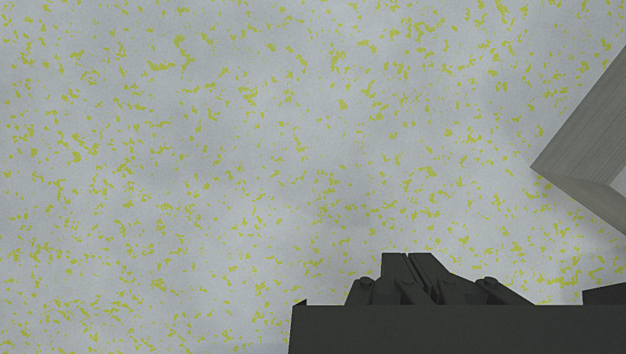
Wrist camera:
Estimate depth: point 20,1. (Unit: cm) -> Around 15.1 cm.
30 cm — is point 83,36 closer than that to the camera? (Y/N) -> Y.
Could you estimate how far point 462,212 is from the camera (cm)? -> Around 17.1 cm.
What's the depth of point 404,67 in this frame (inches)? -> Around 6.2 in.
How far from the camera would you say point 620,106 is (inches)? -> Around 5.5 in.
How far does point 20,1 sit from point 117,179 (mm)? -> Around 91 mm.
